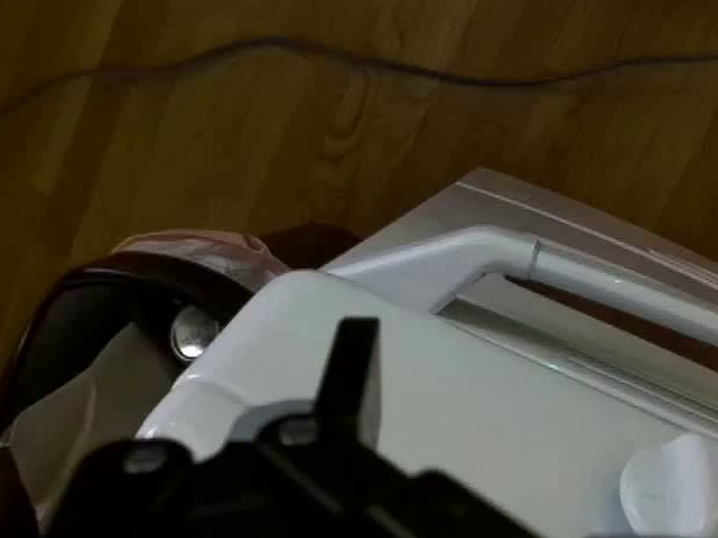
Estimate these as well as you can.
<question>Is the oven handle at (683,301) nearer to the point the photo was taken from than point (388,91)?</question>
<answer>yes</answer>
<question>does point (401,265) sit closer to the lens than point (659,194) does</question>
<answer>yes</answer>
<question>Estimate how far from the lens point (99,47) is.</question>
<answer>Looking through the camera, point (99,47) is about 47.0 in away.</answer>
